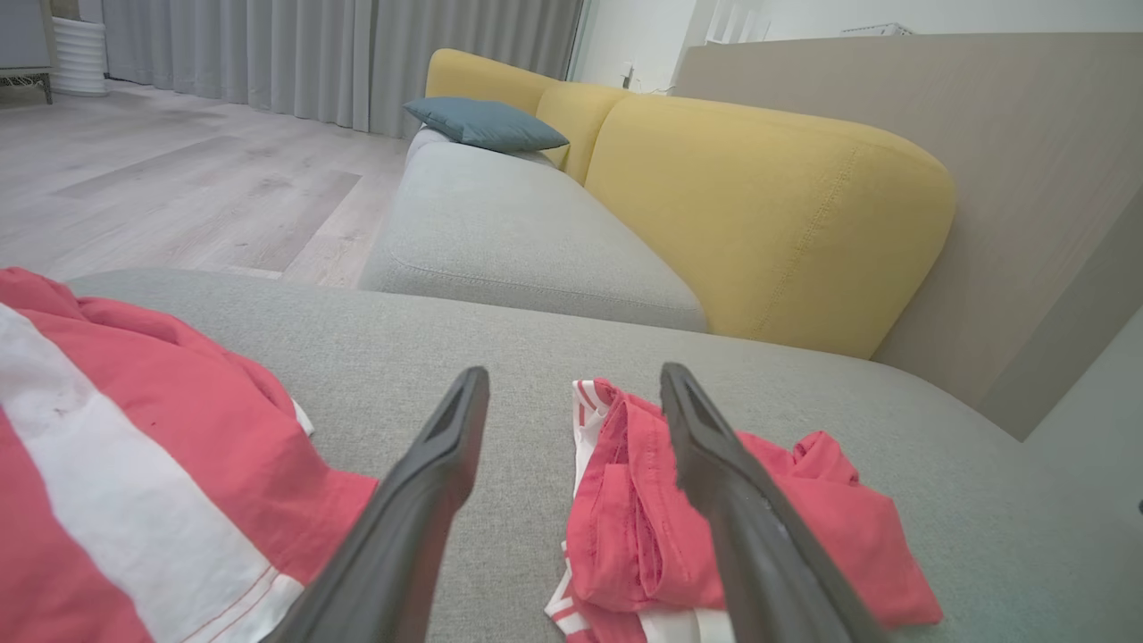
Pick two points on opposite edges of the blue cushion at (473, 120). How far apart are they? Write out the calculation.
Actual size ≈ 66.3 cm
Endpoints: (404, 105), (567, 141)
Size in the image = √((567 - 404)² + (141 - 105)²) = 167 px
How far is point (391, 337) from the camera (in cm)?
35.2
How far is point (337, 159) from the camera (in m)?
2.311
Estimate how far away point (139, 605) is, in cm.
13.9
